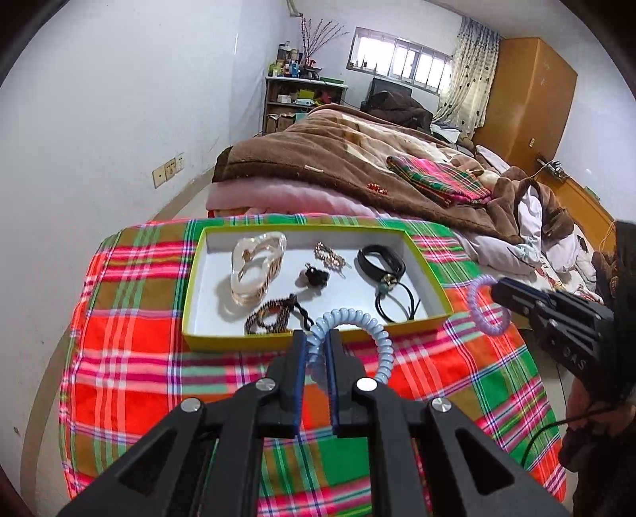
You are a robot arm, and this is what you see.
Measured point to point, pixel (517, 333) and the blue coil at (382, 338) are 0.311 metres apart.
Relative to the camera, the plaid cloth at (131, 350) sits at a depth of 0.181 metres.
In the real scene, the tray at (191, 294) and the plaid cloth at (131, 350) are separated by 0.087 metres, point to point.
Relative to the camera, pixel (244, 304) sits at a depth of 0.240 metres.
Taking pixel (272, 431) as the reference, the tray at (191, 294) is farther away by 0.155 metres.
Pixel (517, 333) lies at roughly 0.271 metres from the camera.
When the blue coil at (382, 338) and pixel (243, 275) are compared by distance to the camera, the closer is the blue coil at (382, 338).
